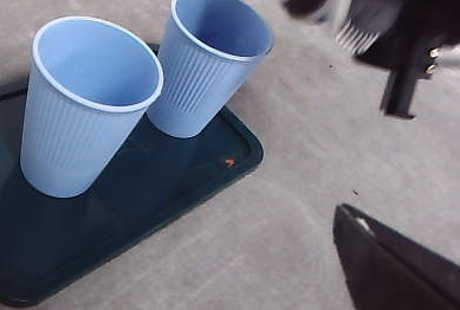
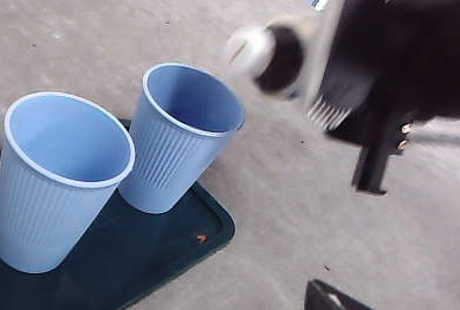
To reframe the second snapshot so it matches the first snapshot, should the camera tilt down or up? Down
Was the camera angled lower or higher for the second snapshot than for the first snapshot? Higher
